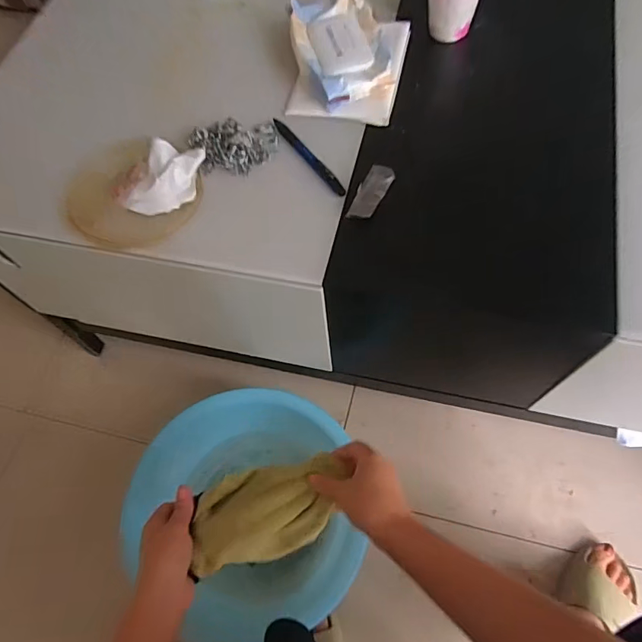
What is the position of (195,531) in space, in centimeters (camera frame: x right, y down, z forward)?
(-12.9, 21.9, 44.6)

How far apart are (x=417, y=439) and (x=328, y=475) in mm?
392

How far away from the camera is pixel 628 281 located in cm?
80.9

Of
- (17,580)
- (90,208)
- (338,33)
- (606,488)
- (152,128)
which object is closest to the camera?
(90,208)

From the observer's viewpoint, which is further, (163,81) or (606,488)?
(606,488)

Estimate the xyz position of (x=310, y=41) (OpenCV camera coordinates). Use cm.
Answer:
(-1.2, -32.8, 57.5)

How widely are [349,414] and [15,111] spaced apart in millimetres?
644

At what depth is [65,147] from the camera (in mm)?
616

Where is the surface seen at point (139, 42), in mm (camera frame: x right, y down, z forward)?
(-248, -374, 665)

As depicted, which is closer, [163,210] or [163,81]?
[163,210]

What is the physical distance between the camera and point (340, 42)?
561 millimetres

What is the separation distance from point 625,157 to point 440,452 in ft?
2.00

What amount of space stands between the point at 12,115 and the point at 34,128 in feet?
0.08

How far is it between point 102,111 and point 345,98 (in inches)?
13.13

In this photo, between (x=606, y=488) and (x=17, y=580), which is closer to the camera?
(x=606, y=488)

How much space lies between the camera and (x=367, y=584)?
71.7 centimetres

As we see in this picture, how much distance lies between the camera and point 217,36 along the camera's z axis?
2.170 feet

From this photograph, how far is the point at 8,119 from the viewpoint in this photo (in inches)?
23.14

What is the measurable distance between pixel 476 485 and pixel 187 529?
51.7 cm

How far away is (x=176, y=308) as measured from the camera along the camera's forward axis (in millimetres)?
659

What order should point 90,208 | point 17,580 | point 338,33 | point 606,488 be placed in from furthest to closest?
1. point 17,580
2. point 606,488
3. point 338,33
4. point 90,208

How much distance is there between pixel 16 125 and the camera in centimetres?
59.0

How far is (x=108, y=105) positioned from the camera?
639 millimetres
